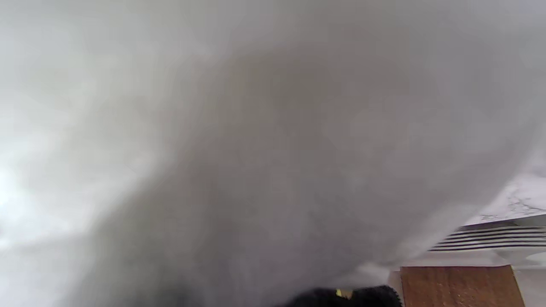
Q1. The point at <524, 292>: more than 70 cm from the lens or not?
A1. No.

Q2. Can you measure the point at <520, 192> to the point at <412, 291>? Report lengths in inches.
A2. approx 10.3 in

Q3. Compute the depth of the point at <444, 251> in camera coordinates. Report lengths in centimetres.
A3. Approximately 40.9 cm.

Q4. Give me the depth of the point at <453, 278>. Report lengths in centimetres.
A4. Around 39.2 cm.

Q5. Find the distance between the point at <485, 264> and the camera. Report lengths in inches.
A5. Around 14.5 in.

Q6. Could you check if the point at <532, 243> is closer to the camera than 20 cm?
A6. No.

